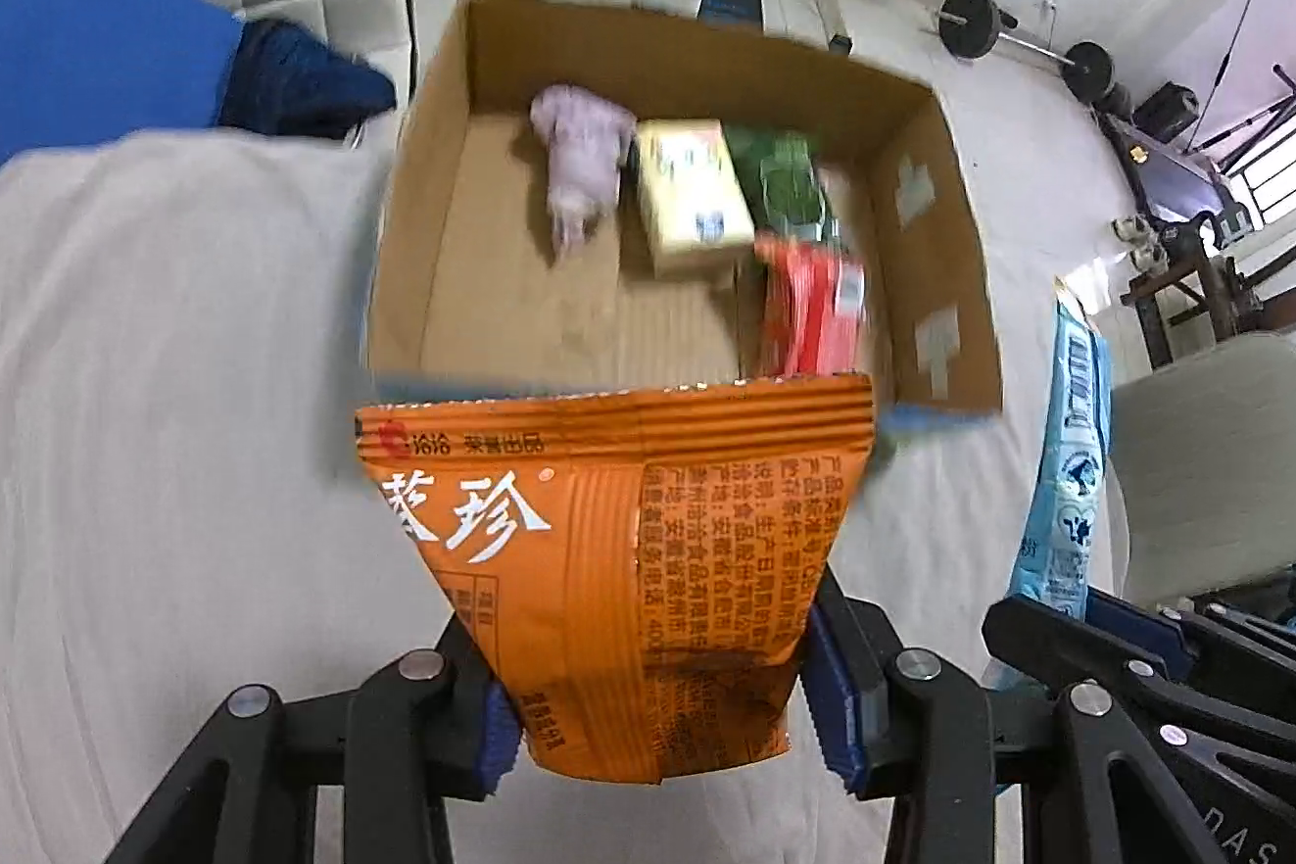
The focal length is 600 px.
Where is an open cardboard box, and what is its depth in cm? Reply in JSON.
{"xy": [504, 305], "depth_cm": 36.0}
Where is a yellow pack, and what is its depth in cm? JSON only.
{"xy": [691, 197], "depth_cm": 36.2}
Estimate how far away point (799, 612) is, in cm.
8.4
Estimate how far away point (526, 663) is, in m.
0.080
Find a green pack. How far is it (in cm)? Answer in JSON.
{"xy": [784, 177], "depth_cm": 38.4}
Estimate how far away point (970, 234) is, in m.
0.341
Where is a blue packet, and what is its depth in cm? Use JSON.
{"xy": [1068, 452], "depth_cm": 14.4}
